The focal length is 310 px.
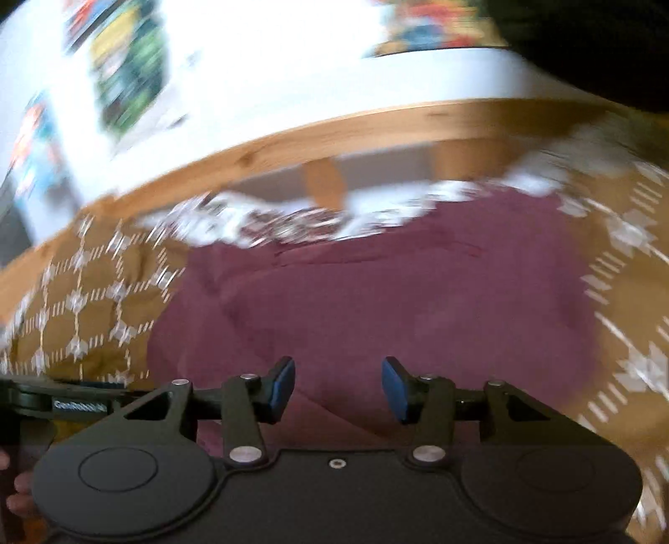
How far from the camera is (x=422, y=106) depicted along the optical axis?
36.2 cm

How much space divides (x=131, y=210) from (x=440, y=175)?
1.925 ft

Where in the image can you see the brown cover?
(627,293)

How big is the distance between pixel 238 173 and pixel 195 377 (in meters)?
0.33

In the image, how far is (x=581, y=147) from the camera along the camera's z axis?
249 mm

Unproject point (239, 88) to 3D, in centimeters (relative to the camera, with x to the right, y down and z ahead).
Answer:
(-17.2, -34.8, 44.1)

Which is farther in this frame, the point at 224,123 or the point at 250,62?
the point at 224,123

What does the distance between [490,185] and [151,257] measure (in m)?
0.48

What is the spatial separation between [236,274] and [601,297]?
1.143ft

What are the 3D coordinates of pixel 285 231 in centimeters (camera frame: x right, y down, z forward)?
(-7.7, -8.4, 44.1)

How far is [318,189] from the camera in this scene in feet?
1.50

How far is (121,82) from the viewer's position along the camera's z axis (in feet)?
1.43

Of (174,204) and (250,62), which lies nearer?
(250,62)

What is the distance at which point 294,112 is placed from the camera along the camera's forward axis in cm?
45.6

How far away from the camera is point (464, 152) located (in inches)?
15.13

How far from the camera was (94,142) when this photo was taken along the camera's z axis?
0.52m

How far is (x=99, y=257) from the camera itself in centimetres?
36.9
